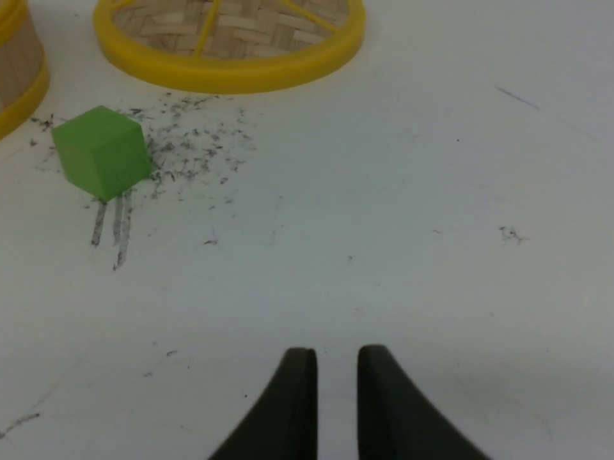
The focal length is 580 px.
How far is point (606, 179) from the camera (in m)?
0.308
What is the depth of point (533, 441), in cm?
20.5
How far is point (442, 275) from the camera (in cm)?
25.8
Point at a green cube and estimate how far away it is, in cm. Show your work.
Pixel: (100, 152)
Edge pixels: (84, 113), (124, 192)
Apparent size = sqrt((124 - 84)^2 + (192 - 113)^2) = 89 px
True size ≈ 4.3 cm
Distance = focal length * true size / apparent size = 580 * 4.3 / 89 = 28.0 cm
